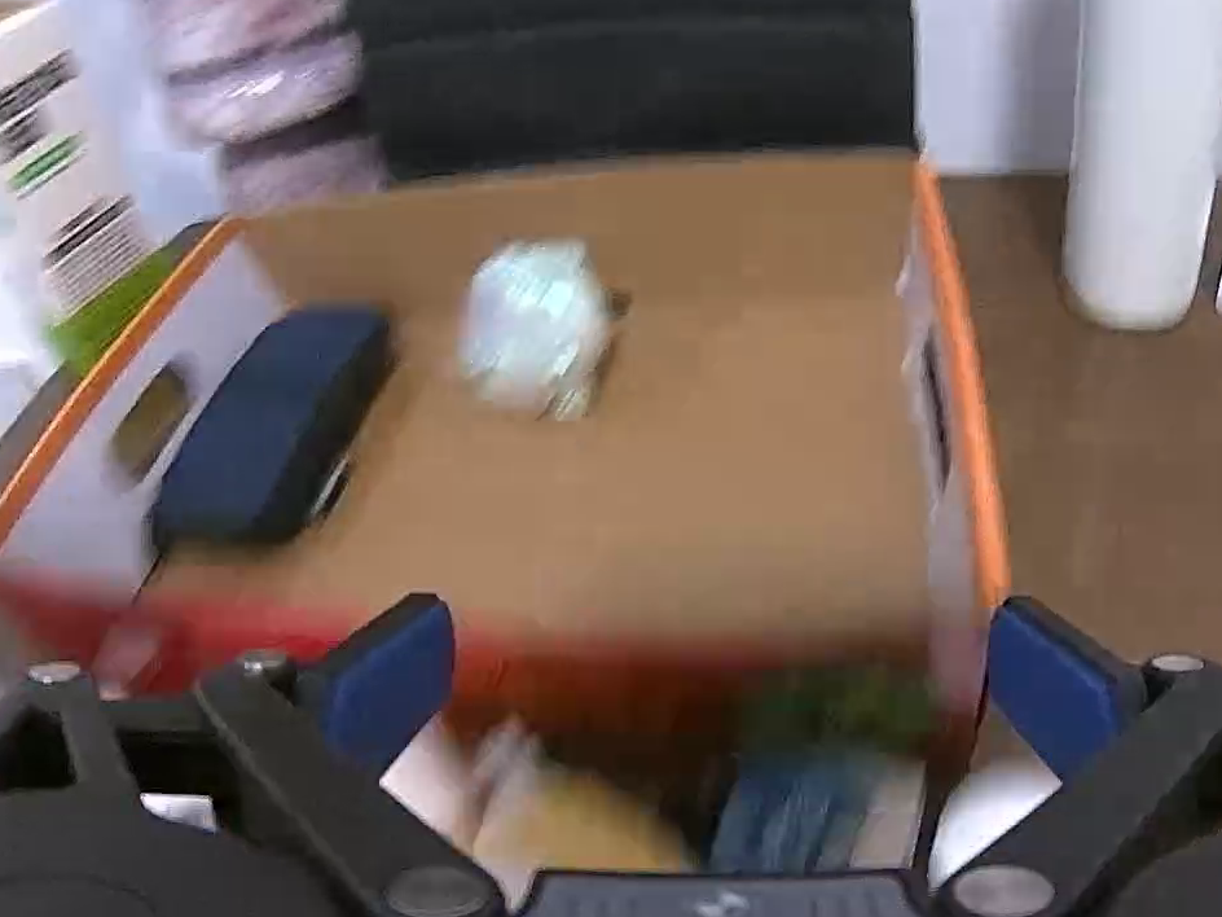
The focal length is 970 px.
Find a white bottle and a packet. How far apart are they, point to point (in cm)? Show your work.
White bottle: at (1154, 29), depth ≈ 31.0 cm
Packet: at (533, 329), depth ≈ 35.1 cm
Gap in the image plane ≈ 25.2 cm
Depth gap = 35.1 - 31.0 = 4.1 cm
Total distance = sqrt(gap in the image plane^2 + depth gap^2) = sqrt(25.2^2 + 4.1^2) = 25.5 cm
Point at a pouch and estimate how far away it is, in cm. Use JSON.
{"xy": [276, 425], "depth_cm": 35.0}
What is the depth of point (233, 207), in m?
0.48
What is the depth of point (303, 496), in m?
0.34
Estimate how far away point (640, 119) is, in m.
0.41
